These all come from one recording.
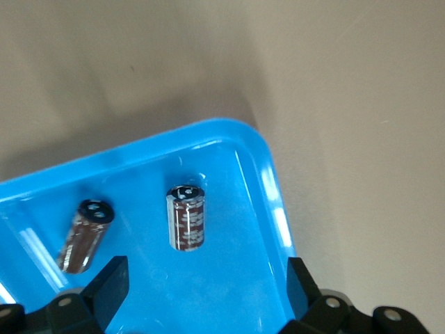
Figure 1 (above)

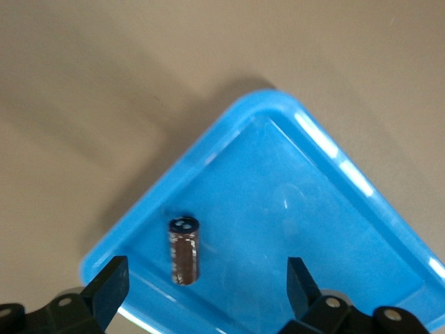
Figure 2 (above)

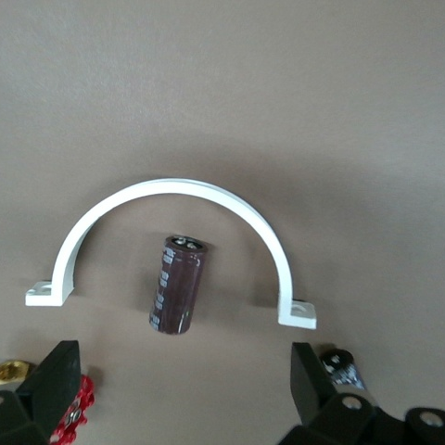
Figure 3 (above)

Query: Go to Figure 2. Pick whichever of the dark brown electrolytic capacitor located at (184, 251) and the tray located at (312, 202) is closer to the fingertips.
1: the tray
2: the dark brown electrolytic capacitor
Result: 2
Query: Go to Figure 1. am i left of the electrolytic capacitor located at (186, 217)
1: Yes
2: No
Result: 2
